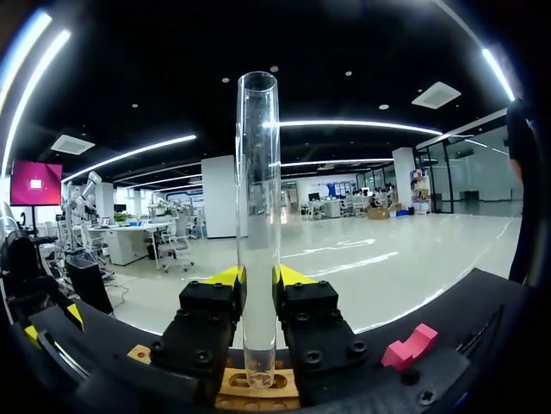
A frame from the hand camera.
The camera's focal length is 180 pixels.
- closer one (the spot at 290,232, the spot at 364,122): spot at 364,122
- the spot at 357,321 or the spot at 274,72 in front: spot at 357,321
- more distant of the spot at 340,284 / the spot at 175,167: spot at 175,167
